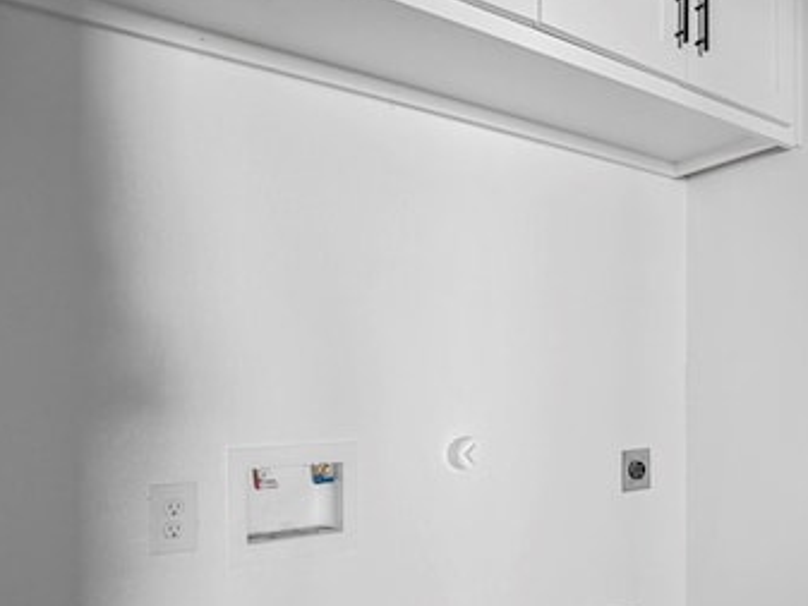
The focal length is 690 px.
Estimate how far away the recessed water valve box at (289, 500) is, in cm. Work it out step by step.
Edge pixels: (227, 489), (352, 489)
Real span ≈ 22.2 cm
Span in pixels = 352 - 227 = 125 px
Depth = focal length · real span / span in pixels = 690 · 22.2 / 125 = 122.5 cm
